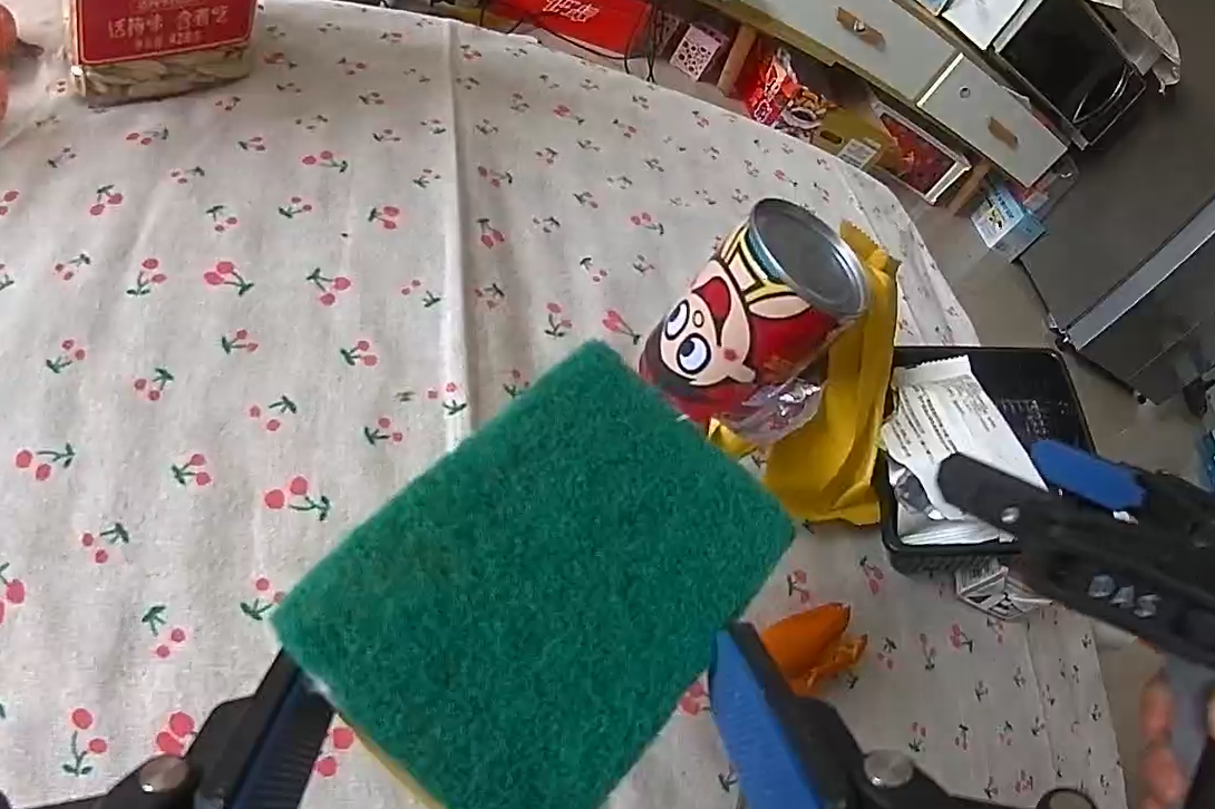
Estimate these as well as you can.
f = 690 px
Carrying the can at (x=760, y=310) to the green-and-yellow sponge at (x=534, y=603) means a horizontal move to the left in the frame.
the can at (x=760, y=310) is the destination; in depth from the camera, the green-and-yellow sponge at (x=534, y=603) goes farther
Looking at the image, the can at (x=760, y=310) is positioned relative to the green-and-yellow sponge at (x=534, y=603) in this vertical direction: up.
